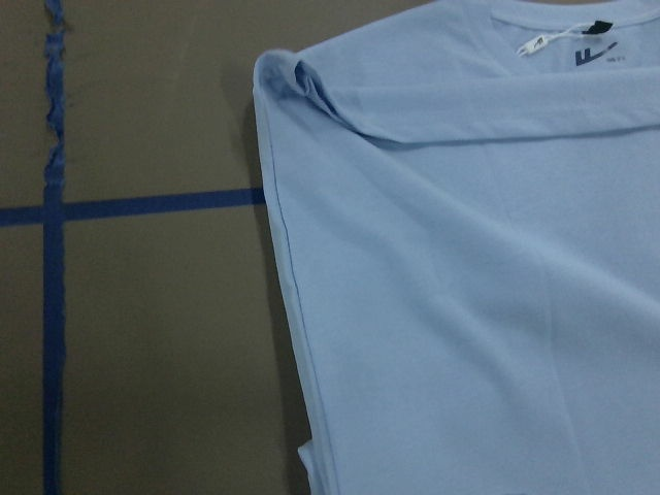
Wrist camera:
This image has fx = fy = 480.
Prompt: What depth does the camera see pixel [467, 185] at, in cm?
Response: around 28.8 centimeters

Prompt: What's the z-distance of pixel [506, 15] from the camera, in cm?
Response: around 33.6 centimeters

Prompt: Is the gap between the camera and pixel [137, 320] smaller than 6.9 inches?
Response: no

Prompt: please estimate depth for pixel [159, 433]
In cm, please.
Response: around 22.3 centimeters

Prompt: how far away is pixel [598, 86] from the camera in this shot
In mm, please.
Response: around 330 millimeters

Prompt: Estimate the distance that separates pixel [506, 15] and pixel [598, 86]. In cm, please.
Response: around 8.0 centimeters

